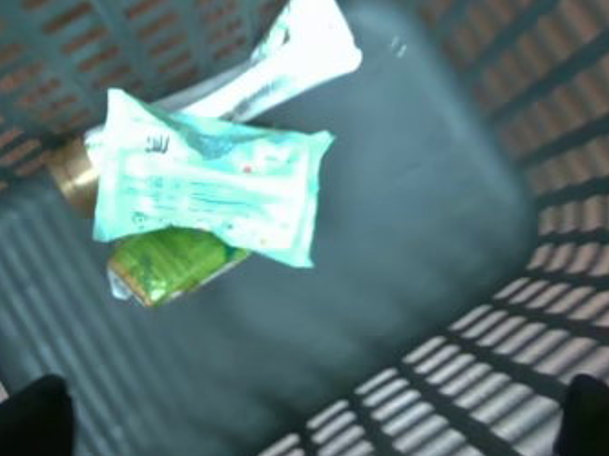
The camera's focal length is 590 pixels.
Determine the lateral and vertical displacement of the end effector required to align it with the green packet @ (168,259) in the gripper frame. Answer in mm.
81mm left, 112mm down
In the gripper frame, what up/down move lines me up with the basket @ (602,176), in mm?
63mm down
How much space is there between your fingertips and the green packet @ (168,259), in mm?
264mm
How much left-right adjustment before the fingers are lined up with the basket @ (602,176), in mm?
166mm right
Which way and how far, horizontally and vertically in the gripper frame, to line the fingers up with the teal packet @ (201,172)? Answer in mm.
60mm left, 61mm down
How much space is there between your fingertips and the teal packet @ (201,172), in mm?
250mm
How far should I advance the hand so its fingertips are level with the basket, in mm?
234mm
